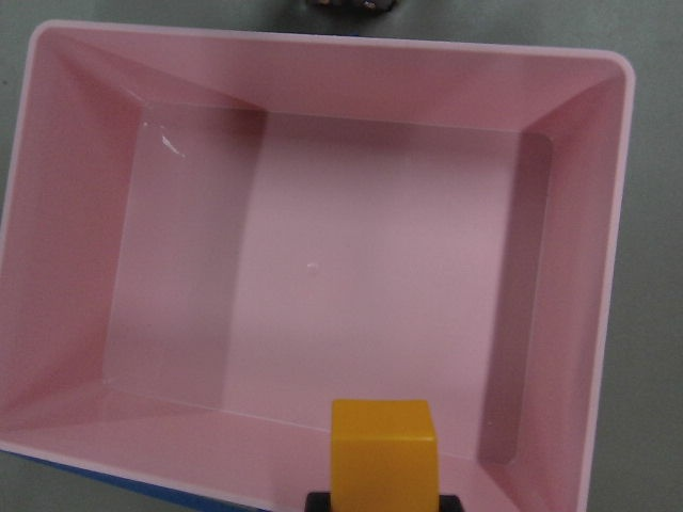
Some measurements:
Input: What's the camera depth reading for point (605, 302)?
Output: ~22.4 centimeters
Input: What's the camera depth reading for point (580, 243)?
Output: ~26.0 centimeters
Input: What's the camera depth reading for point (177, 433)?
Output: ~31.3 centimeters
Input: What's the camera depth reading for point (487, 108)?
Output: ~30.2 centimeters
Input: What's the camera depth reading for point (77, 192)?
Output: ~32.8 centimeters
